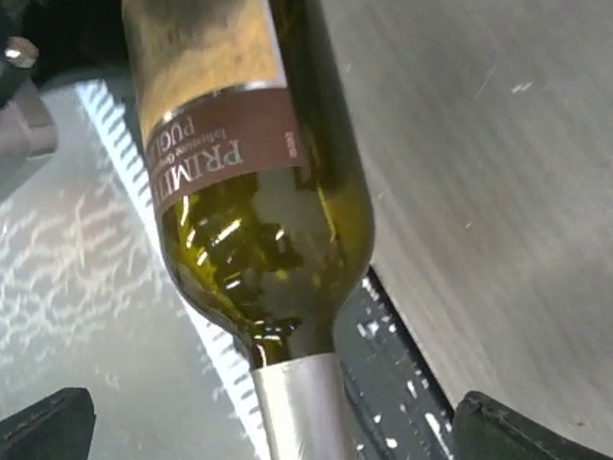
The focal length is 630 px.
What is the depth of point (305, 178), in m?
0.185
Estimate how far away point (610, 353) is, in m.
0.300
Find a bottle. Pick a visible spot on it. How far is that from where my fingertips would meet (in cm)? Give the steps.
Where the fingertips would meet: pixel (267, 397), depth ≈ 14.9 cm
Bottle: pixel (259, 191), depth ≈ 18.2 cm
Forward = object depth − fingertip depth = 18.2 − 14.9 = 3.3 cm
Right of the fingertips ≈ -0.3 cm
Down from the fingertips ≈ -5.6 cm
Total distance = √(forward² + right² + down²) = √(3.3² + (-0.3)² + (-5.6)²) = 6.5 cm
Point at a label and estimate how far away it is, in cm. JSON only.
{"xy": [217, 115], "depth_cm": 18.4}
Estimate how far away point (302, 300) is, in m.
0.187
